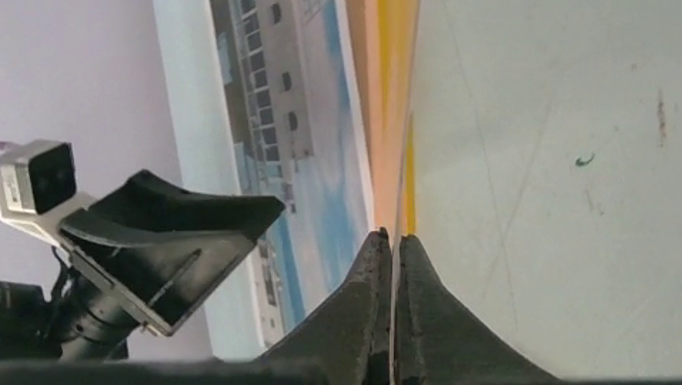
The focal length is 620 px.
depth reading for the surface at <451, 340>	3.2 inches
distance camera to the surface at <333, 331>	3.4 inches
the surface at <337, 12> depth from viewpoint	17.6 inches
